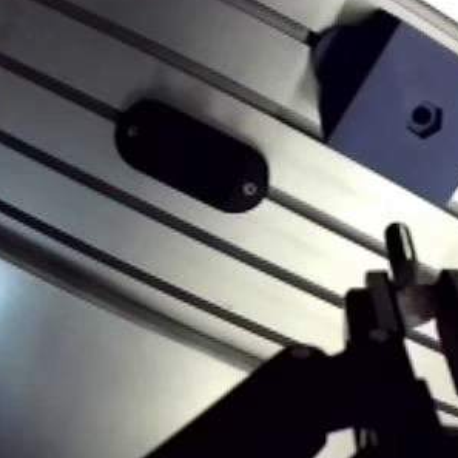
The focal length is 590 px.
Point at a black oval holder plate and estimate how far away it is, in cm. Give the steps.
Position in the image: (182, 151)
Edges: (117, 121), (265, 192)
Size in pixels = √((265 - 117)² + (192 - 121)²) = 164 px
Real size ≈ 10.4 cm
Distance = focal length · real size / size in pixels = 590 · 10.4 / 164 = 37.4 cm
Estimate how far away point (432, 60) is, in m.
0.279
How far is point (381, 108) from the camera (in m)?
0.290
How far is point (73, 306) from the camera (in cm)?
40.4
